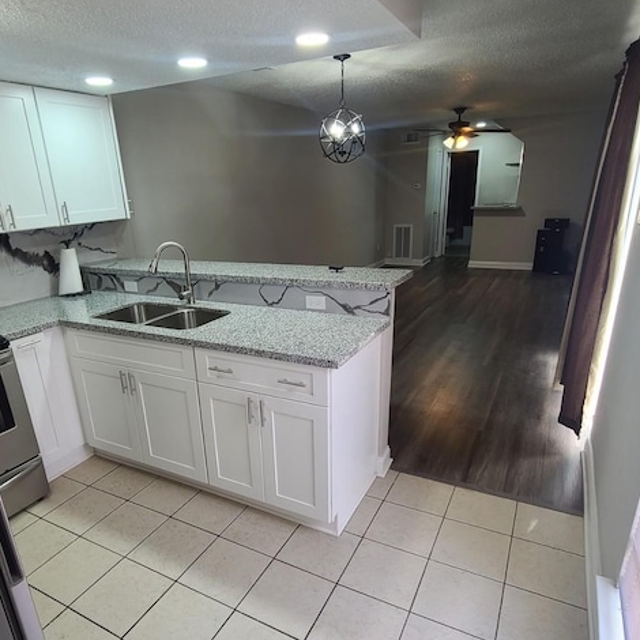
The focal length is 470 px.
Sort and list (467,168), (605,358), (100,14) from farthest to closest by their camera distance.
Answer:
(467,168)
(605,358)
(100,14)

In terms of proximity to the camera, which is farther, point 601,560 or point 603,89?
point 603,89

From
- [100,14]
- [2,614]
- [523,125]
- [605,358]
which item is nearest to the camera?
[2,614]

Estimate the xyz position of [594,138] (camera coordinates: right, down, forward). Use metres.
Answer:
(4.02, -2.65, 7.44)

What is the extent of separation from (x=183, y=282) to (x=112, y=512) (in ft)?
4.46

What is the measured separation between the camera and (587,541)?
6.68ft

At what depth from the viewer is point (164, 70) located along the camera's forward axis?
2409 millimetres

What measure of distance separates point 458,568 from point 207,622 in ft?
3.41

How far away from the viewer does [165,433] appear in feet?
7.62

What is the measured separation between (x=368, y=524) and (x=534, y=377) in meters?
2.27

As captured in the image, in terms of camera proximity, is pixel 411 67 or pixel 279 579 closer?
pixel 279 579

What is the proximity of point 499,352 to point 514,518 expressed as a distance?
7.82 ft

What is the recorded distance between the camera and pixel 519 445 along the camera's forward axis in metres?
2.85

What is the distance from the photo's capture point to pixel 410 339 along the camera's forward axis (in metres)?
4.73

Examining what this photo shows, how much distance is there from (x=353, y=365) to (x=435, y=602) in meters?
0.98

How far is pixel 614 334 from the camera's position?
2.38 m

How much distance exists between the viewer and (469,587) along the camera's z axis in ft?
6.02

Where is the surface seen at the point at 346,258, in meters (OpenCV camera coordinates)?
(0.39, -0.93, 7.38)

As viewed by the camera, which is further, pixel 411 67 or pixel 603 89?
pixel 603 89

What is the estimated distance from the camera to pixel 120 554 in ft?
6.48

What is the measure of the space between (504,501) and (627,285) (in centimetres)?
118

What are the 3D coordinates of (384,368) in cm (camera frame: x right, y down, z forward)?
(33, 26, 244)

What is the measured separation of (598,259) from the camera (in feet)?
8.66
